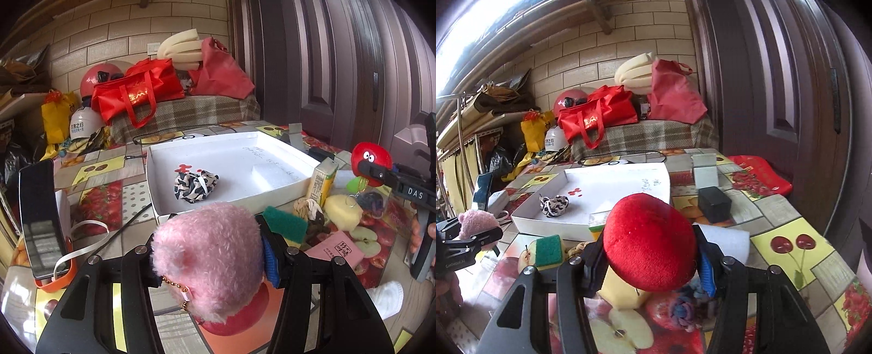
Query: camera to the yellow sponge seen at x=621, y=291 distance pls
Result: Approx. 5.4 in.
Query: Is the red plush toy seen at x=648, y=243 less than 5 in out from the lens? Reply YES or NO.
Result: YES.
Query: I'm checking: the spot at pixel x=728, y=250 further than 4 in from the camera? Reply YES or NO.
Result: YES.
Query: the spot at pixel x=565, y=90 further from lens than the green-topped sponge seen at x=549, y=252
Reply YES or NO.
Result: YES.
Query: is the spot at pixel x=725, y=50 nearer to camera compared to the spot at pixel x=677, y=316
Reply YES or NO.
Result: NO.
